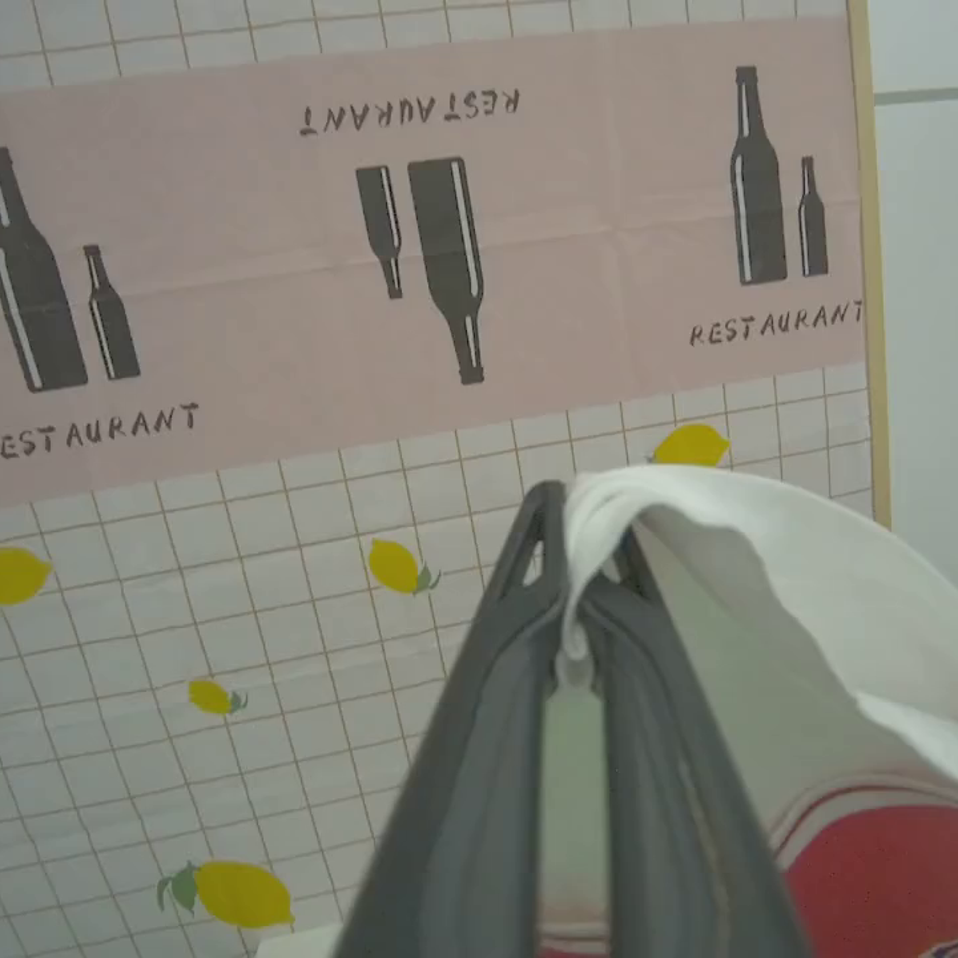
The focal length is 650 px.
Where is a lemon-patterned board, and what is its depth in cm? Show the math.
Position in the image: (241, 893)
Opposite edges: (162, 879), (290, 905)
Size in pixels = √((290 - 162)² + (905 - 879)²) = 131 px
Real size ≈ 12.2 cm
Depth = focal length × real size / size in pixels = 650 × 12.2 / 131 = 60.5 cm
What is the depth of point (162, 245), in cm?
49.6
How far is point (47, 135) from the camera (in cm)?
46.9
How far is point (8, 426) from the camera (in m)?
0.501
